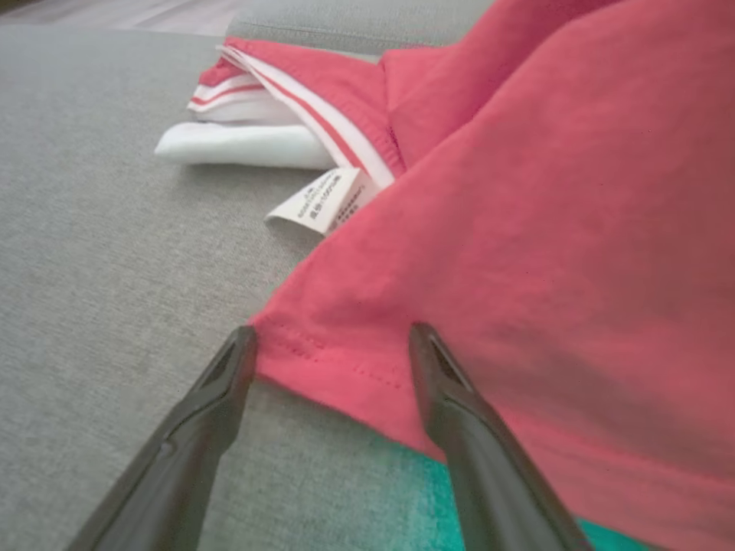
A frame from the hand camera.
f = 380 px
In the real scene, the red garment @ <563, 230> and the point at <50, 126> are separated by twenty-four centimetres, point to point.
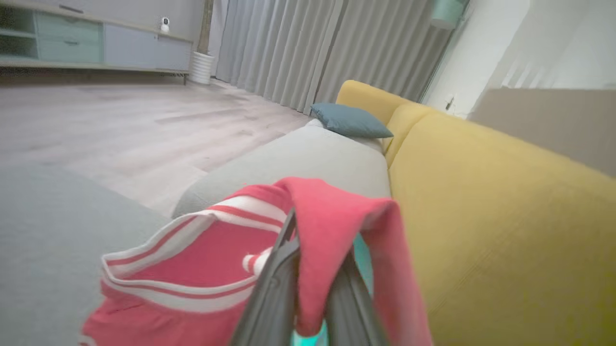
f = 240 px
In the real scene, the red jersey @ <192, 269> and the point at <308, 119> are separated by three hundred forty centimetres, point to point.
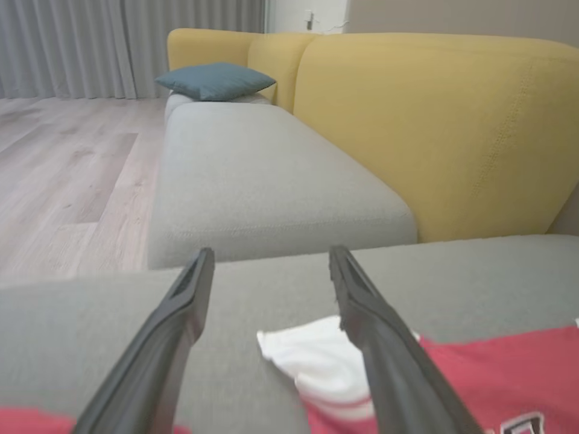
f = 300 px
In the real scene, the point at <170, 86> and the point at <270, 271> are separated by one hundred fifty-three centimetres, point to point.
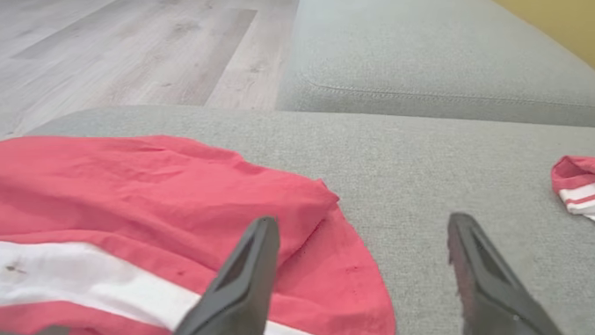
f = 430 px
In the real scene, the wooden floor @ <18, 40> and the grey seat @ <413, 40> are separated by one hundred sixty-six centimetres, point to point.
